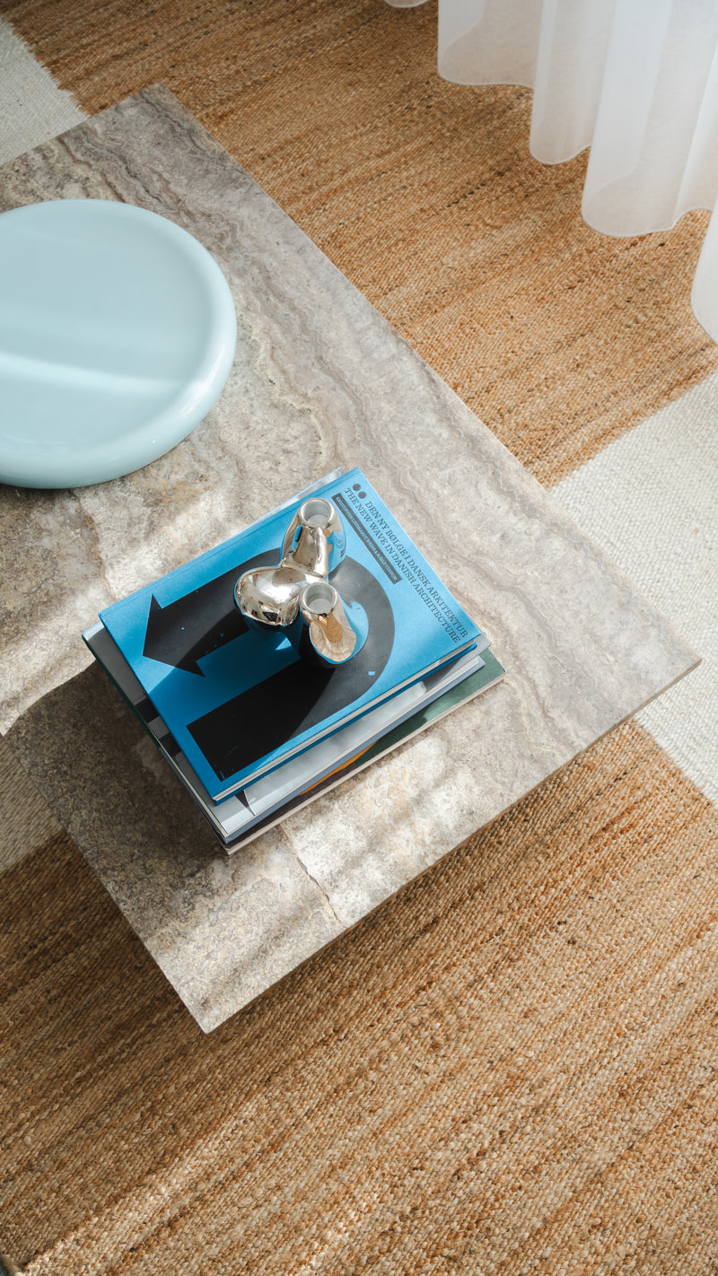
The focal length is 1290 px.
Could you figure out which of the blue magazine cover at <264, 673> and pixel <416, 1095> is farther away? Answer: pixel <416, 1095>
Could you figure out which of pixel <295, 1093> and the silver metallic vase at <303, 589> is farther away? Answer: pixel <295, 1093>
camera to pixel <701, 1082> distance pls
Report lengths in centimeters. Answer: ~151.7 centimeters
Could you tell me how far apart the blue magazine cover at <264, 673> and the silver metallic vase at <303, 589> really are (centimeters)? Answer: ~9.8 centimeters
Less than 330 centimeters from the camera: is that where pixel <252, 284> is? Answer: yes
